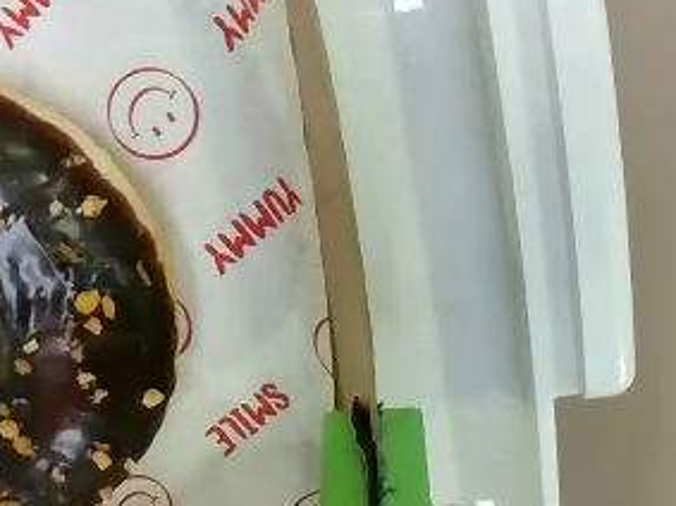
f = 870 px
Q: Depth of the chocolate donut at x=41, y=278 from the viewer? Tell me briefly.
A: About 14.5 centimeters.
Q: What's the z-distance of point x=593, y=270 from the camera? Tell me briefly.
A: About 14.6 centimeters.
Q: Report the depth value at point x=579, y=168. Tell me briefly.
A: 13.9 centimeters, roughly.
Q: What's the distance between the chocolate donut at x=41, y=278 and point x=330, y=68? Tell me briefly.
A: Around 6.1 centimeters.
